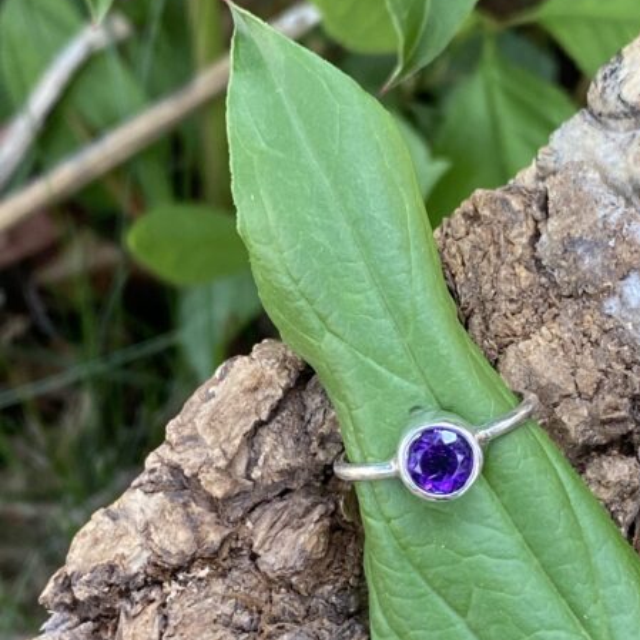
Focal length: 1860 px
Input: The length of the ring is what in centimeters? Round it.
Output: About 2 cm.
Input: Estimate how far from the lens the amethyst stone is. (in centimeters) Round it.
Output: About 18 cm.
